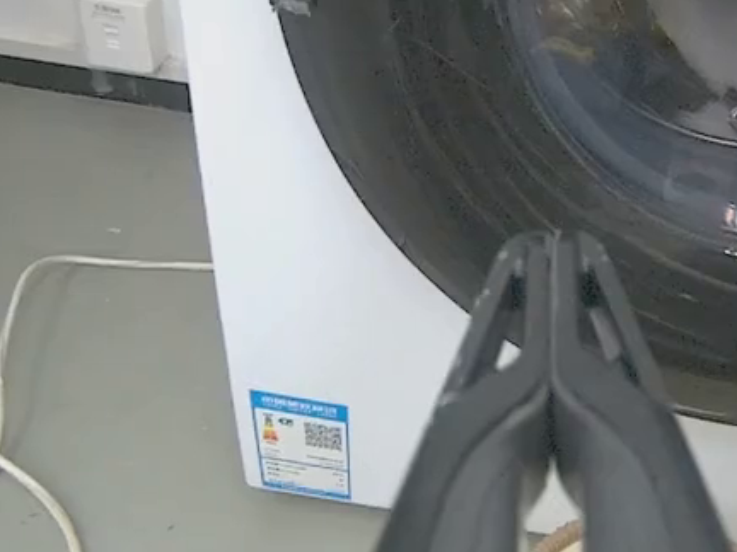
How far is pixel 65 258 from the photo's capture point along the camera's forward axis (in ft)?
3.076

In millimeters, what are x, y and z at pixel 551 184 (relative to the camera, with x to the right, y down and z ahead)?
(90, -45, 413)

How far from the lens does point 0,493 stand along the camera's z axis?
2.370 feet

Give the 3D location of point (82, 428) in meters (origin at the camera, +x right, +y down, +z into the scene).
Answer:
(-0.228, 0.124, 0.767)

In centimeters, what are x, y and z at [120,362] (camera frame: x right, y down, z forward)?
(-21.6, 7.6, 82.4)

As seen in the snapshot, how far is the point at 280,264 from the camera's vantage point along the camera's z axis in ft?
1.699

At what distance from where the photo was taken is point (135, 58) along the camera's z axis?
3.649 feet

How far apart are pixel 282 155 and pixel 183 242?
1.691 ft

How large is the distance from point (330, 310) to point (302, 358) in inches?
1.99

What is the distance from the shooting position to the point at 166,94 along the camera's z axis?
1.165 metres

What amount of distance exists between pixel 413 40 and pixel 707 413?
0.253 meters

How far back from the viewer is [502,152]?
0.403 metres

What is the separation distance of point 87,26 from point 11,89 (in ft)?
0.616

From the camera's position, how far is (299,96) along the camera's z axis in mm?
434

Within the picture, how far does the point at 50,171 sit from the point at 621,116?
2.689 feet

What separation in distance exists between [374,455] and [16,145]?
718 mm

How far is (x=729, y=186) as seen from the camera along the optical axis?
1.371 ft

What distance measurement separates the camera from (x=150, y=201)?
101.6 cm
